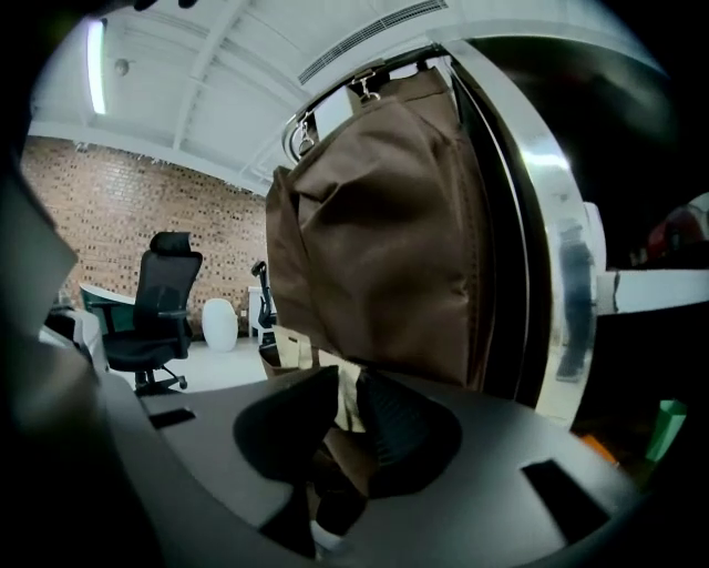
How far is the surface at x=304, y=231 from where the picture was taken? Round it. 0.11 m
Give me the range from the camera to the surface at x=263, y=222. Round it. 2.54 m
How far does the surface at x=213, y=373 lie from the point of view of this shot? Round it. 1.23 m
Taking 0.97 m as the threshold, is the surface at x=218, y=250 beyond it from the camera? yes
